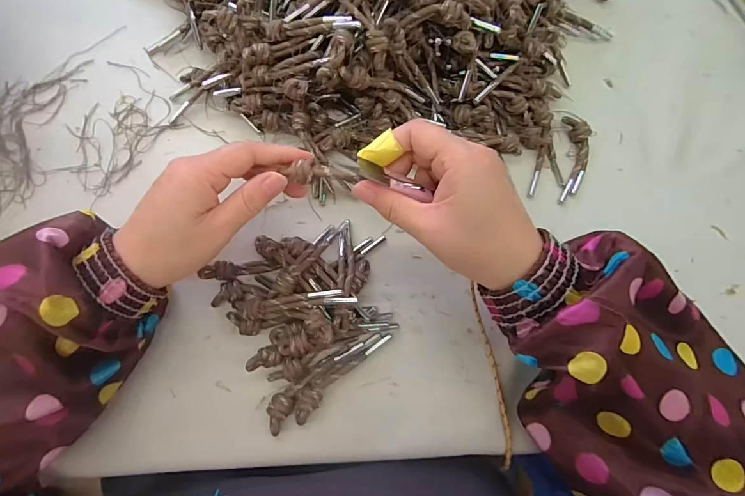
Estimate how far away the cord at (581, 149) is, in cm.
34.1
